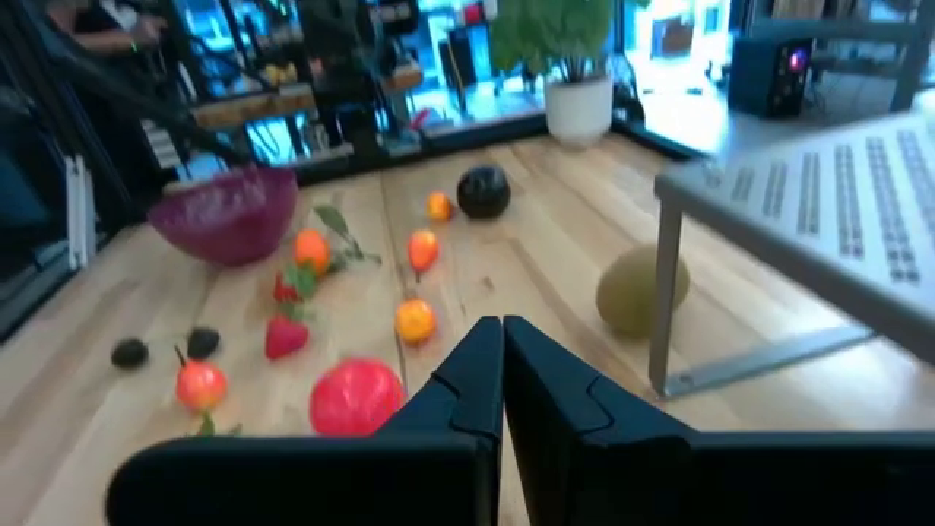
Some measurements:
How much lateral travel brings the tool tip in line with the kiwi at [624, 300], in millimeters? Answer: right by 92 mm
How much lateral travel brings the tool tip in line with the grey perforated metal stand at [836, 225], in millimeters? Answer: right by 113 mm
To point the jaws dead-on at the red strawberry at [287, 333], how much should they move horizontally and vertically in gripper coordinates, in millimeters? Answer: left by 143 mm, down by 121 mm
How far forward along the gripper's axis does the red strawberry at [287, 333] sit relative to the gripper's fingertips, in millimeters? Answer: 217 mm
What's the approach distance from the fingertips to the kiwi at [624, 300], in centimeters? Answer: 18.4 cm
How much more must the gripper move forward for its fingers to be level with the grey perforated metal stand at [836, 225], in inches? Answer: 2.2 in
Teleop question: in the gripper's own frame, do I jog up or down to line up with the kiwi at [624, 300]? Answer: down
